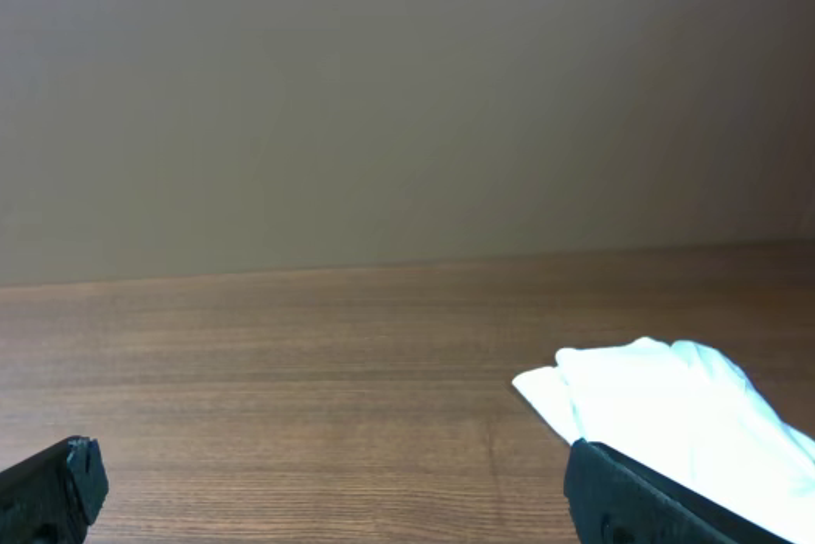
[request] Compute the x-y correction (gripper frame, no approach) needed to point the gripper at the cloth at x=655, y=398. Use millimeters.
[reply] right: 231 / down: 159
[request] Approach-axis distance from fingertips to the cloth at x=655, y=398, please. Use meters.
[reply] 0.22
